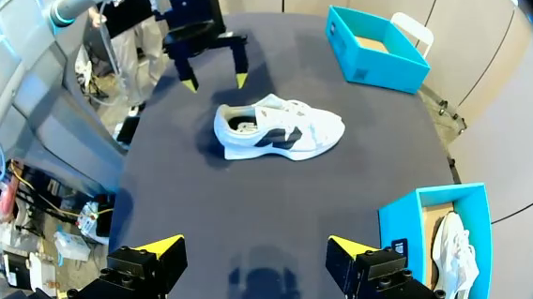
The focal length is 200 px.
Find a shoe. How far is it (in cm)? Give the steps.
Position in the image: (296, 131)
Opposite edges: (279, 98), (279, 154)
Size in pixels = 154 − 98 = 56 px
Actual size ≈ 11.9 cm
Distance from the camera = focal length × actual size / size in pixels = 200 × 11.9 / 56 = 42.5 cm
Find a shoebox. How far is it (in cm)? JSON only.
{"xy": [376, 54], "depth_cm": 42.6}
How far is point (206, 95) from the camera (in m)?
0.541
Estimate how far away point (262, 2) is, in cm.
135.4
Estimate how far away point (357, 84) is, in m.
0.539
